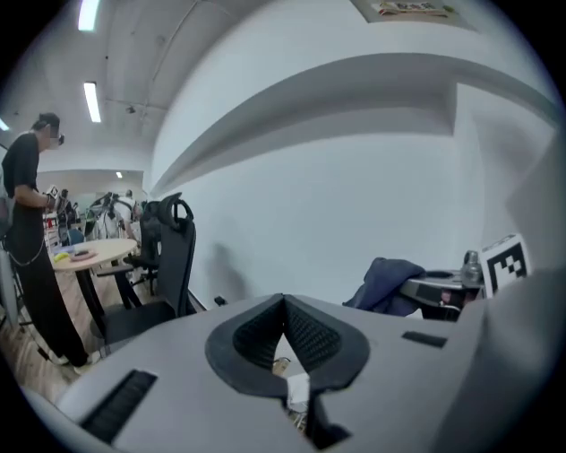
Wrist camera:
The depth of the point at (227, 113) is 45.1cm.
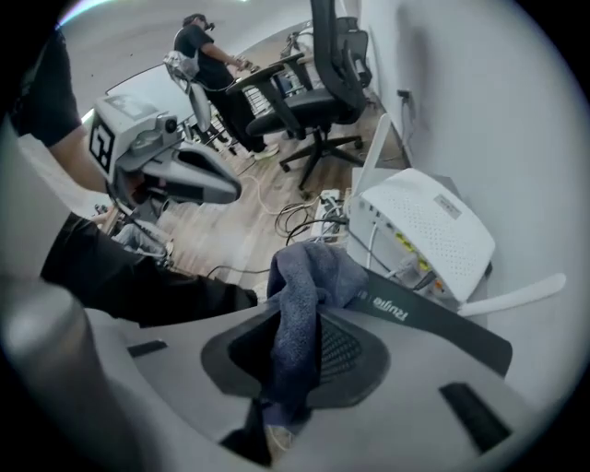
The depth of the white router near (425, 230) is 12.6cm.
